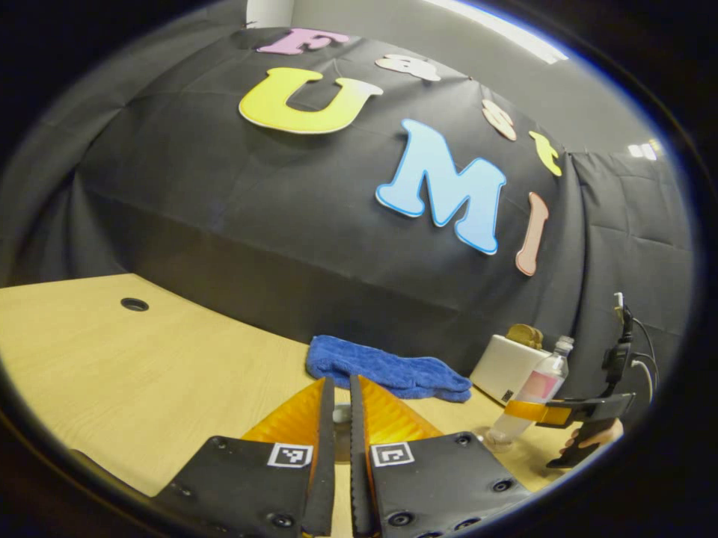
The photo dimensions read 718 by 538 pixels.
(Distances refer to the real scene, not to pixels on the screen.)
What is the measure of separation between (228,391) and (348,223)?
1.428 feet

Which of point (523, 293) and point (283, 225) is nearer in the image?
point (283, 225)

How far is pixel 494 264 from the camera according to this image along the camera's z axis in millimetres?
617

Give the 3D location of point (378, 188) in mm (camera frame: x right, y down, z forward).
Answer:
(48, -217, 538)

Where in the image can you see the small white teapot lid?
[341,413]

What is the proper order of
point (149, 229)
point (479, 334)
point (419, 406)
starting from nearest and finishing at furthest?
point (419, 406)
point (149, 229)
point (479, 334)

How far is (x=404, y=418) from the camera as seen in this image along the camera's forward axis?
3.44 inches

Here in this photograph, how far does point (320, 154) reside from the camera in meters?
0.503

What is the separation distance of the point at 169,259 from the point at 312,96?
2.018ft

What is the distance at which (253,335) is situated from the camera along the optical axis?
1.480 feet

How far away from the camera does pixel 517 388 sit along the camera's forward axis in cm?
40.2

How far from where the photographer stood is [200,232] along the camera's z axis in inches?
17.57

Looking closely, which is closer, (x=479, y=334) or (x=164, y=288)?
(x=164, y=288)

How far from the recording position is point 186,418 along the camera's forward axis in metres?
0.142

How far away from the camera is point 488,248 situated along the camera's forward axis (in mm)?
609

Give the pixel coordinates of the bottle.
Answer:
(532, 396)

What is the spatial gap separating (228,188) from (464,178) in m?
0.613

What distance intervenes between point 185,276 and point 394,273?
0.499 m

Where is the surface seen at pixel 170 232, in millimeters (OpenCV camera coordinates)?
(-439, -105, 427)
